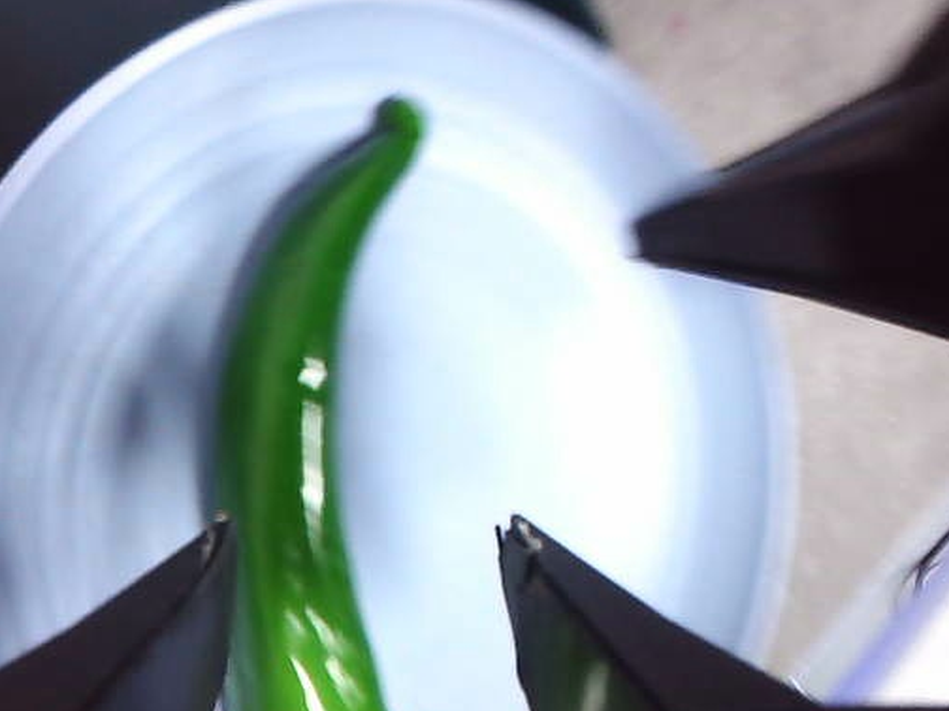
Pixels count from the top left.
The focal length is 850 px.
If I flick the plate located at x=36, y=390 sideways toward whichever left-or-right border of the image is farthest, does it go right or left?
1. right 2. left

1. right

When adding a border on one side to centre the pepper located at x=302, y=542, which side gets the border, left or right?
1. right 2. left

2. left

